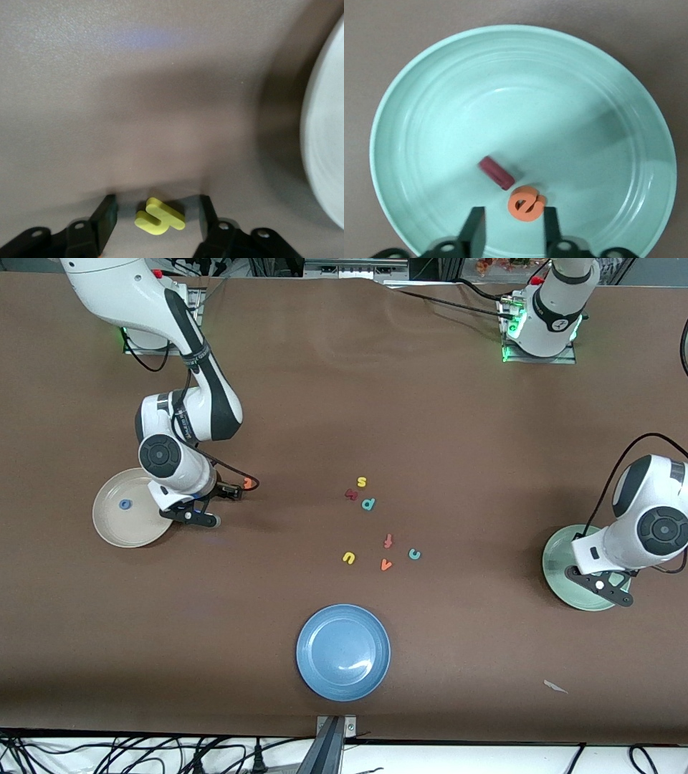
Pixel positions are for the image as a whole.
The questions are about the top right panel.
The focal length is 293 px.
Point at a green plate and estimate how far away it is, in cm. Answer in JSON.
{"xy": [432, 101], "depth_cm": 19.6}
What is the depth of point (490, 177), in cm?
20.4
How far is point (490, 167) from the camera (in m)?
0.204
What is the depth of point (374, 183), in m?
0.196
